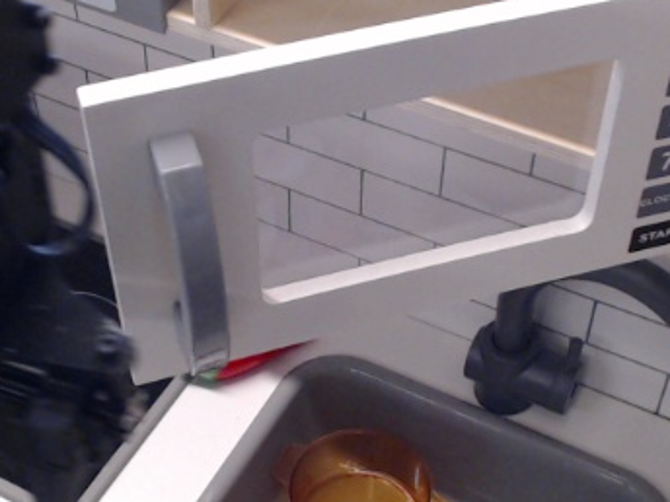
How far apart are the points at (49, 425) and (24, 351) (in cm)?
1.9
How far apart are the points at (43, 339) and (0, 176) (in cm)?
3.9
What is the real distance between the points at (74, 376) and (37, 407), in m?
0.011
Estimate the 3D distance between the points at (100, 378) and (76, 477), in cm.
3.2
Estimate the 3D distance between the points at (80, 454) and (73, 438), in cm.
0.7
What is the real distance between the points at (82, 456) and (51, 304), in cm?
3.8
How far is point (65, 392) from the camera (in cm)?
28.2
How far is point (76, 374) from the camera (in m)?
0.282
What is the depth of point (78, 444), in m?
0.284
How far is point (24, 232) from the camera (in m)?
0.288
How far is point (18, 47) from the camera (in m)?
0.243
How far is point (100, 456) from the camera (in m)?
0.326
